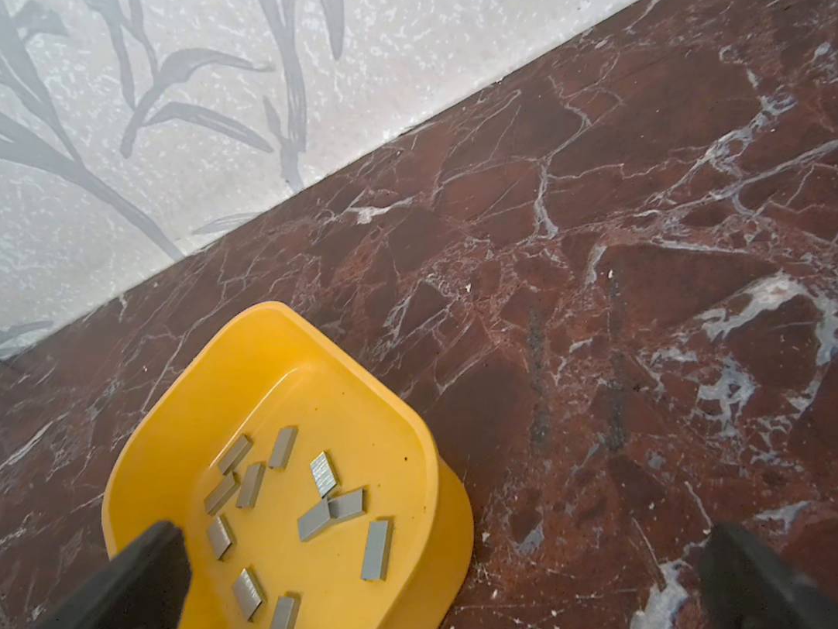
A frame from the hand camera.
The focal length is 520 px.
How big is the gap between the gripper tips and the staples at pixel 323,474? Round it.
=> Approximately 27 cm.
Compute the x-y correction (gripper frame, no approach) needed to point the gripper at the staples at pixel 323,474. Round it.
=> 7 cm to the left / 18 cm down.
